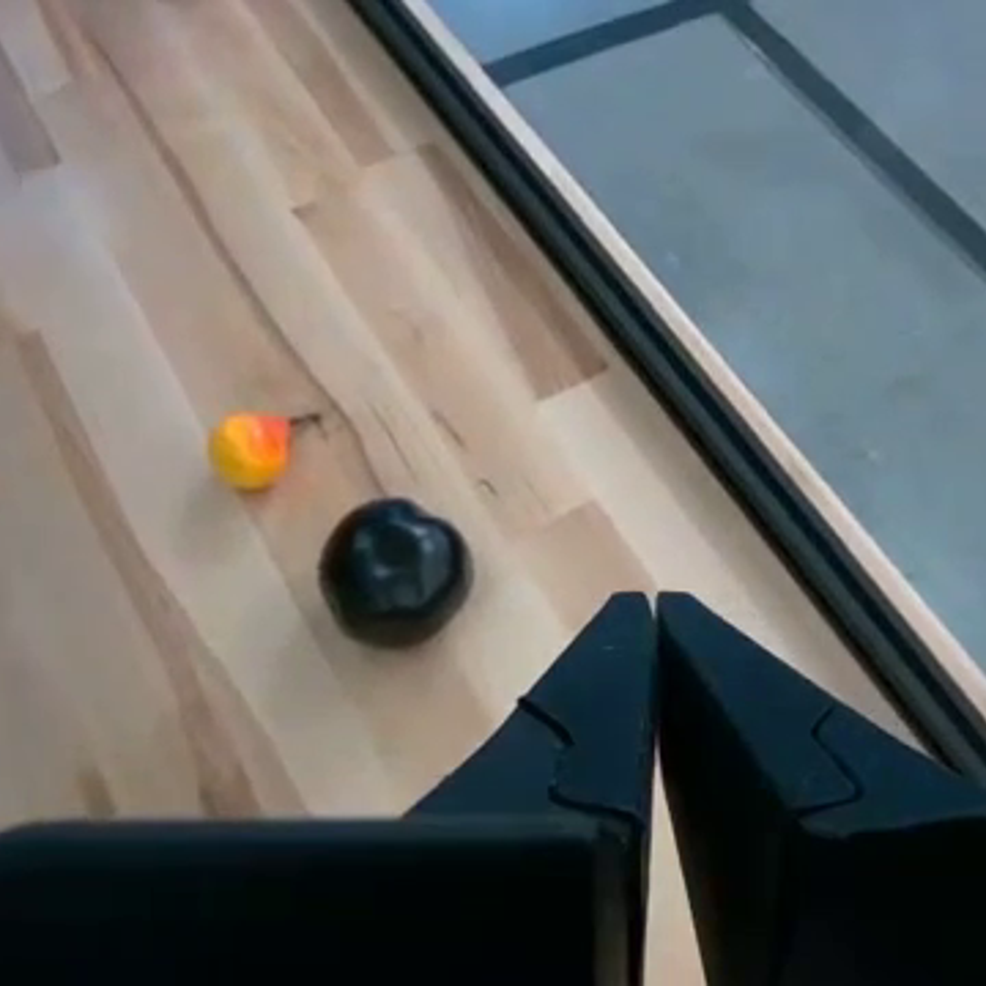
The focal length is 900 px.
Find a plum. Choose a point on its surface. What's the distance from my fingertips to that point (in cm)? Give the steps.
Where the fingertips would meet: pixel (674, 639), depth ≈ 10.9 cm
Plum: pixel (390, 571), depth ≈ 32.8 cm
Forward = object depth - fingertip depth = 32.8 - 10.9 = 21.9 cm
Right of the fingertips ≈ -8.3 cm
Down from the fingertips ≈ 1.2 cm
Total distance = √(forward² + right² + down²) = √(21.9² + (-8.3)² + 1.2²) = 23.5 cm
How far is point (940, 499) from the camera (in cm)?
141.3
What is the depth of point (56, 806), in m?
0.321
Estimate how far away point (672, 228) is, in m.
1.622
